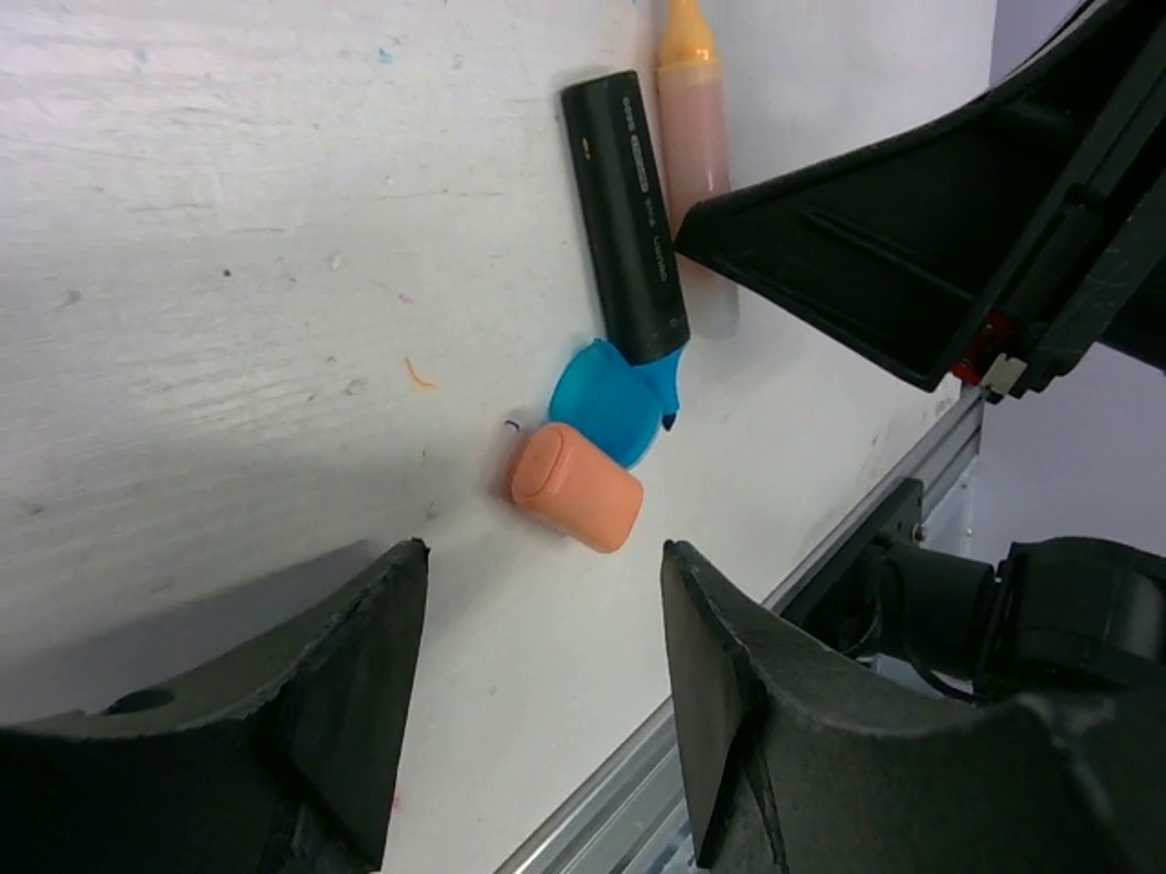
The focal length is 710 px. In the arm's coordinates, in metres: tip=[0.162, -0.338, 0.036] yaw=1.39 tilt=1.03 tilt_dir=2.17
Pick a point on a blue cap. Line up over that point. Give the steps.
Blue cap: pixel (602, 399)
Going straight down, the gripper lands at: (450, 526)
Error right in the picture ≈ 0.046 m
Error up in the picture ≈ 0.027 m
Picture right, in the arm's axes = (cos(yaw), sin(yaw)) = (cos(1.39), sin(1.39)) = (0.180, 0.984)
Picture up, in the arm's axes = (-sin(yaw), cos(yaw)) = (-0.984, 0.180)
Move = error right × picture right + error up × picture up = 0.046 × (0.180, 0.984) + 0.027 × (-0.984, 0.180) = (-0.018, 0.050) m
Goal = tip + move = (0.162, -0.338) + (-0.018, 0.050) = (0.144, -0.288) m
Distance to move = √((-0.018)² + 0.050²) = 0.053 m
Lined up before the move (within 0.02 m)? 0.053 ≥ 0.02, so no
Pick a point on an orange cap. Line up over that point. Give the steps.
Orange cap: pixel (565, 481)
Going straight down, the gripper lands at: (450, 526)
Error right in the picture ≈ 0.022 m
Error up in the picture ≈ 0.010 m
Picture right, in the arm's axes = (cos(yaw), sin(yaw)) = (cos(1.39), sin(1.39)) = (0.180, 0.984)
Picture up, in the arm's axes = (-sin(yaw), cos(yaw)) = (-0.984, 0.180)
Move = error right × picture right + error up × picture up = 0.022 × (0.180, 0.984) + 0.010 × (-0.984, 0.180) = (-0.006, 0.023) m
Goal = tip + move = (0.162, -0.338) + (-0.006, 0.023) = (0.156, -0.315) m
Distance to move = √((-0.006)² + 0.023²) = 0.024 m
Lined up before the move (within 0.02 m)? 0.024 ≥ 0.02, so no
